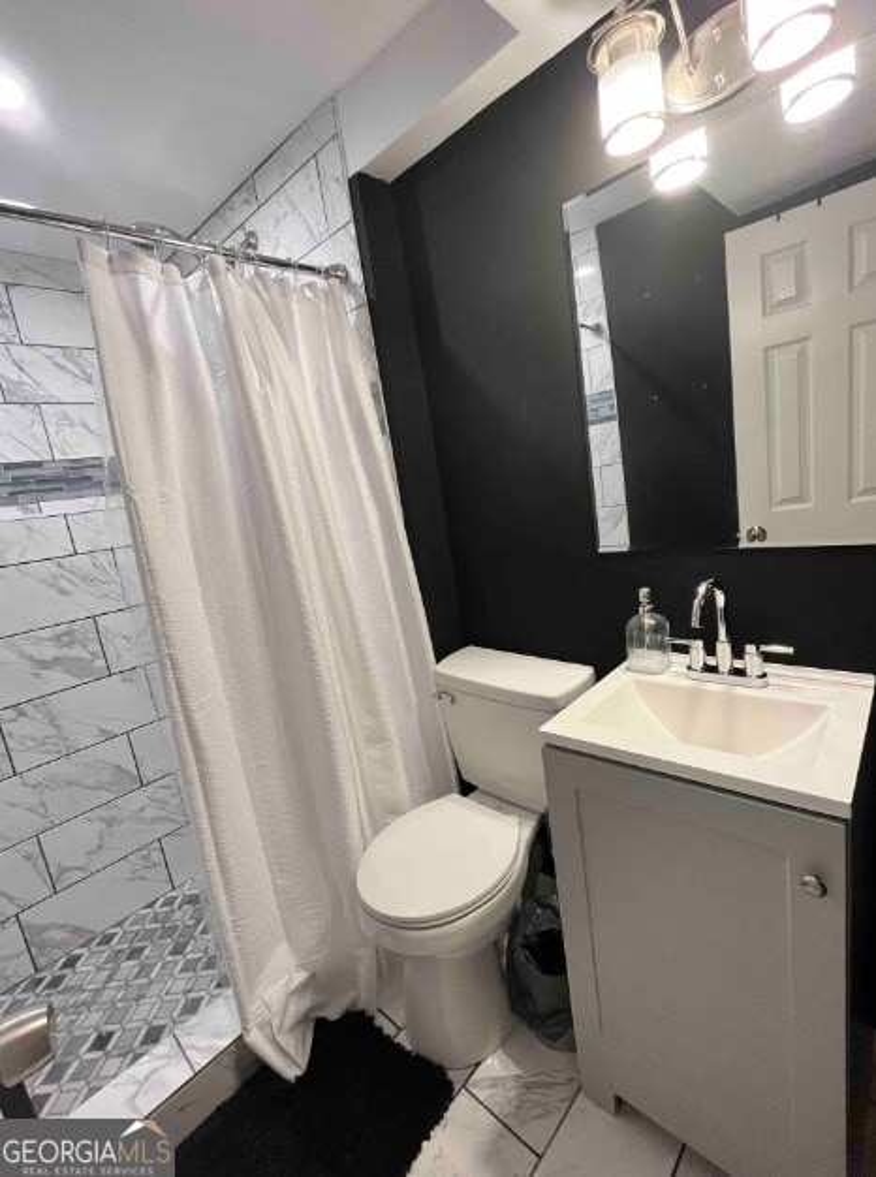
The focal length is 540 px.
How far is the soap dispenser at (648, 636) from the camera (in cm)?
125.8
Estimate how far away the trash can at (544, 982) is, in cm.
135.4
